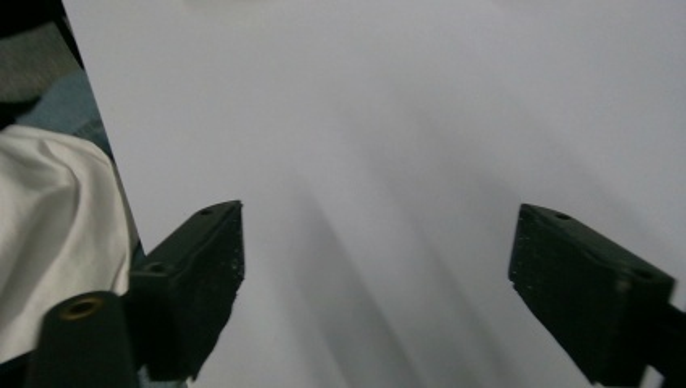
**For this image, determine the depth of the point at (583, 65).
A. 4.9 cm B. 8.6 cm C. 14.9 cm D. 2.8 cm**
C.

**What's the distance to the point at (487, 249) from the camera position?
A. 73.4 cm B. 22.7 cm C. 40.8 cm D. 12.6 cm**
D.

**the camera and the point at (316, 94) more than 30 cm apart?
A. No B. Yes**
A.

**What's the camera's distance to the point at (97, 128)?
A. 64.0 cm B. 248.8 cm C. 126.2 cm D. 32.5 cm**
D.

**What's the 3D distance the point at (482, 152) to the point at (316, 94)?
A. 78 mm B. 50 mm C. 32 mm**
A.

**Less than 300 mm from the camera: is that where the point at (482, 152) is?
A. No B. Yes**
B.

